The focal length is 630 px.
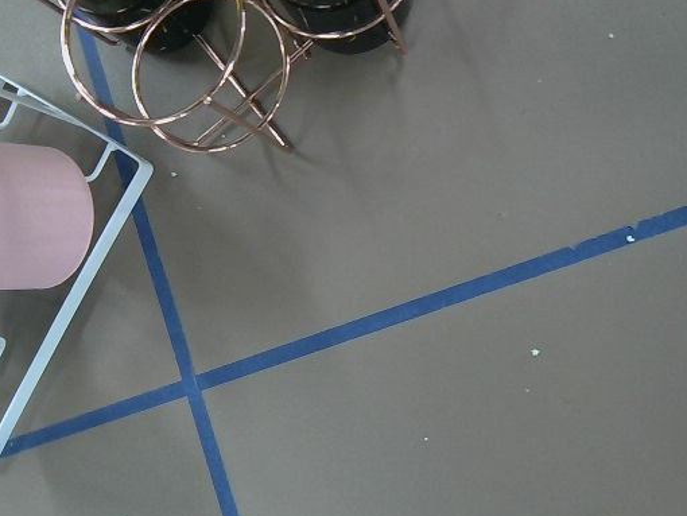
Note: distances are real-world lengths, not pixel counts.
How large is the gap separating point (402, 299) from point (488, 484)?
4.26 inches

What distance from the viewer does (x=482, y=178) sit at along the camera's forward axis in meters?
0.35

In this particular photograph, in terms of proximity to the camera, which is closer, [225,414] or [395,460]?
[395,460]

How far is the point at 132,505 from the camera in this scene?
0.39 meters

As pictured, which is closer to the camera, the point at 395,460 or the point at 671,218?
the point at 671,218

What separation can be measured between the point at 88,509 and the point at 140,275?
14.8cm

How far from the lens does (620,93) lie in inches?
13.04

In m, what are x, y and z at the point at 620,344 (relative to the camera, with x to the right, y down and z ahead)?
(0.144, 0.045, 0.327)

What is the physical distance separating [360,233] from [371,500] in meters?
0.15

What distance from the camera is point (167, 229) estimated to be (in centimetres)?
38.8

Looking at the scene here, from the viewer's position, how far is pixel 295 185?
370 millimetres

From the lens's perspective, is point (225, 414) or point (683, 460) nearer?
point (683, 460)

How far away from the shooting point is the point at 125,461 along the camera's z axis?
0.39 m

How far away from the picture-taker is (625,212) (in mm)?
329

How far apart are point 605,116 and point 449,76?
87 mm

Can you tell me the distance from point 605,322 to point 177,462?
0.26m

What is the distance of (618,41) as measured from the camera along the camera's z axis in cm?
33.2

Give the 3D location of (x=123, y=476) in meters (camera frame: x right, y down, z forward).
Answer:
(-0.135, 0.133, 0.388)

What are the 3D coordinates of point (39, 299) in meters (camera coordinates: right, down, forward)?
(-0.196, 0.027, 0.405)

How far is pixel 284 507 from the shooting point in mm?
365

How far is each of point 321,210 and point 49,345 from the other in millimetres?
193
